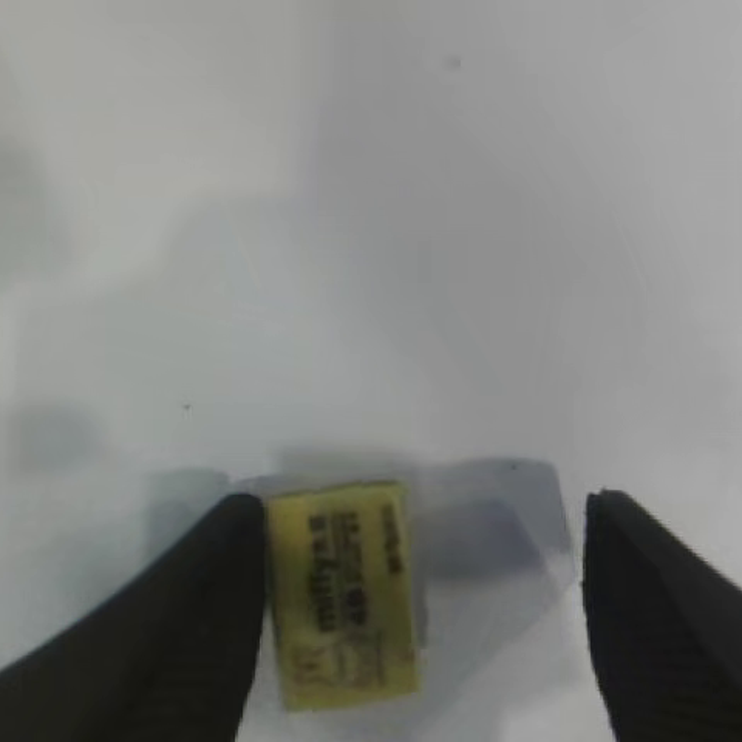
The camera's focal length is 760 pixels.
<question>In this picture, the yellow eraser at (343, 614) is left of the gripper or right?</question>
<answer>Left, that's it.</answer>
